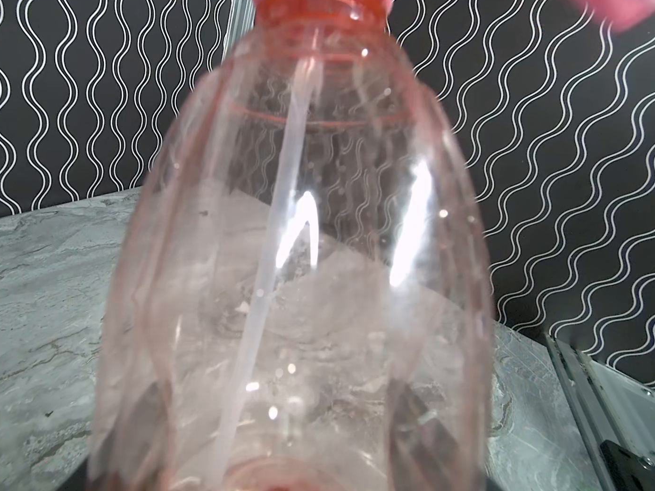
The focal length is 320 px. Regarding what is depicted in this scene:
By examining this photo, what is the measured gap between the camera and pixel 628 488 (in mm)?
379

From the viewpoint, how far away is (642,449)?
0.454 metres

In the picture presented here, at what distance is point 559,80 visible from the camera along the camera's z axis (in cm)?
48.3

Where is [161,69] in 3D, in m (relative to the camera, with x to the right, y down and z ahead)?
(-0.268, -0.265, 0.460)

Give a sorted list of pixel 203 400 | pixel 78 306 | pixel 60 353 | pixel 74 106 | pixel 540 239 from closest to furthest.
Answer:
pixel 203 400
pixel 60 353
pixel 78 306
pixel 74 106
pixel 540 239

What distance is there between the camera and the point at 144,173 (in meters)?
0.508

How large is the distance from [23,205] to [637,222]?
846 millimetres

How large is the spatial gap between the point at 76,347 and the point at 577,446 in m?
0.534

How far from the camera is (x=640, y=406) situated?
0.536 metres

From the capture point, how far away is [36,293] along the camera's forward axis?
277mm

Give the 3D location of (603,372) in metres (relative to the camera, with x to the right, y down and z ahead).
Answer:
(0.420, 0.182, 0.577)

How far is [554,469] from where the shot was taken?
14.62 inches

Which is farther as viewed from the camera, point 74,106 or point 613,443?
point 613,443

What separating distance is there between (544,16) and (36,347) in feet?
2.281

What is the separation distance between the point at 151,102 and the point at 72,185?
17.1cm

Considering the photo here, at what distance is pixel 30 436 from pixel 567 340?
72.0 cm

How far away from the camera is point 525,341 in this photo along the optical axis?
1.846 feet

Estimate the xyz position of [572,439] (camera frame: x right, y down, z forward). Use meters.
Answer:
(0.270, 0.204, 0.420)

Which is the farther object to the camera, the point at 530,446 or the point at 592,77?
the point at 592,77

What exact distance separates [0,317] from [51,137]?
0.755ft

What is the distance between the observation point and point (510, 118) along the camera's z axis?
51.6cm

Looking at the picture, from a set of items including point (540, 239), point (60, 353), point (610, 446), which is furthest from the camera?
point (540, 239)

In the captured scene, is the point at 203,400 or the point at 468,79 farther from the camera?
the point at 468,79
